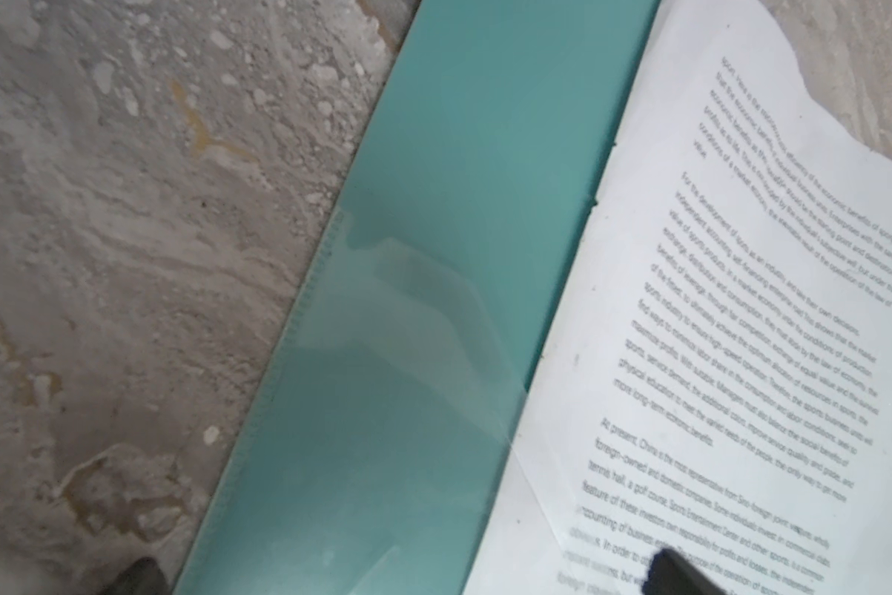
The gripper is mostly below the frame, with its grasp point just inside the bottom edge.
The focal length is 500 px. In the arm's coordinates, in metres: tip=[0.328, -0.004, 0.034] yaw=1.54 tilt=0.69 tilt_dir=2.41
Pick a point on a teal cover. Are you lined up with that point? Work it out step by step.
Teal cover: pixel (341, 532)
Spot straight below the gripper: (349, 532)
Offset right in the image ~ -0.002 m
Offset up in the image ~ 0.000 m
Image right, in the arm's axes = (cos(yaw), sin(yaw)) = (cos(1.54), sin(1.54)) = (0.031, 1.000)
Image up, in the arm's axes = (-sin(yaw), cos(yaw)) = (-1.000, 0.031)
Move = offset right * image right + offset up * image up = -0.002 * (0.031, 1.000) + 0.000 * (-1.000, 0.031) = (0.000, -0.002) m
Goal = tip + move = (0.328, -0.004) + (0.000, -0.002) = (0.328, -0.006) m
Length of the move = sqrt(0.000**2 + (-0.002)**2) = 0.002 m
Lined up (within 0.02 m)? 0.002 < 0.02, so yes
